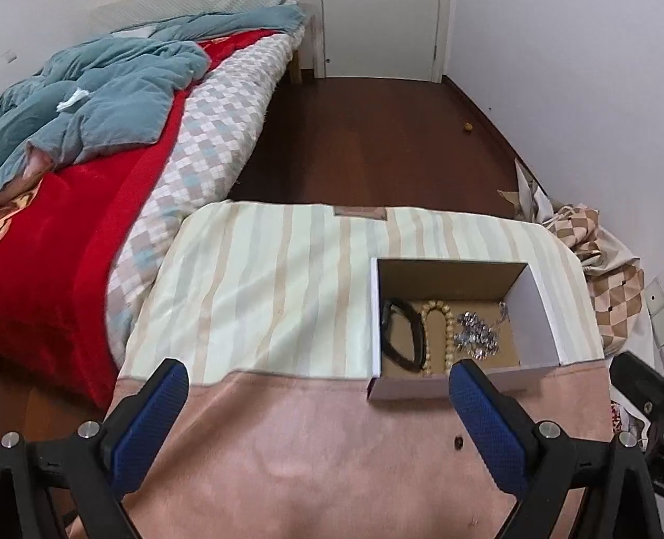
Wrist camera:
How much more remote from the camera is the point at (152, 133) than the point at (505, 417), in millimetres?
427 mm
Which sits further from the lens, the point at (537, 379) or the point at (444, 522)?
the point at (537, 379)
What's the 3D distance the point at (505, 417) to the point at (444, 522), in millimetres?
235 mm
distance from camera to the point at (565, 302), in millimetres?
350 mm
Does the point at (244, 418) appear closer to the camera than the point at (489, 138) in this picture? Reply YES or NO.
YES
